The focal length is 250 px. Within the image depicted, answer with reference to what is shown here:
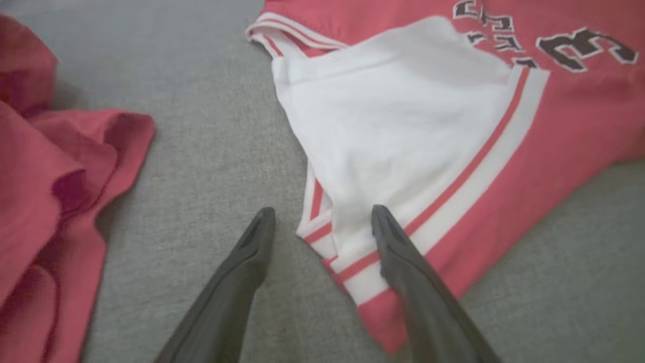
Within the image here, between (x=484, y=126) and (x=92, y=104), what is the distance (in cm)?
20.7

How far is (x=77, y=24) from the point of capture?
19.2 centimetres

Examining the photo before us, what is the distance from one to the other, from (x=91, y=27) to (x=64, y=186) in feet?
0.613

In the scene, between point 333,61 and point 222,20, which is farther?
point 222,20

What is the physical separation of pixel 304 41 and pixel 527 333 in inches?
7.53

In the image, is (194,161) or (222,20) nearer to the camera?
(194,161)

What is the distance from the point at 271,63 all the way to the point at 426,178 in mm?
120

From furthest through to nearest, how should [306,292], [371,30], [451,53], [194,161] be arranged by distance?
[371,30] > [451,53] > [194,161] > [306,292]

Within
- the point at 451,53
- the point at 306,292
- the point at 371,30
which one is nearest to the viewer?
the point at 306,292

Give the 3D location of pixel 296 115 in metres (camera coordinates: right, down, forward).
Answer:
(-0.014, -0.039, 0.126)

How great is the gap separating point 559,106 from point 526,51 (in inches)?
3.29

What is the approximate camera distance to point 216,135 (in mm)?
125

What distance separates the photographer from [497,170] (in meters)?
0.103

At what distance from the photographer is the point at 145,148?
11.7cm

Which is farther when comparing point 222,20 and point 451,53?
point 222,20

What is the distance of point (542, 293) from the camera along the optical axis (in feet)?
0.324

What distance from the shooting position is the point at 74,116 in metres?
0.107

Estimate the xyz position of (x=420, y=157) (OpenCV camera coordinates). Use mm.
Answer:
(44, -16, 111)

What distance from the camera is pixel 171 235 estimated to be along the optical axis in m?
0.100

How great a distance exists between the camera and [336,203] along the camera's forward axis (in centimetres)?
10.0

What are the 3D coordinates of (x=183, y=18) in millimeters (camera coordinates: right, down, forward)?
(-112, -139, 191)

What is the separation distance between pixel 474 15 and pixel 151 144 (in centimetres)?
22.2

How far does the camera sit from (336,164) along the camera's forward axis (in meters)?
0.108
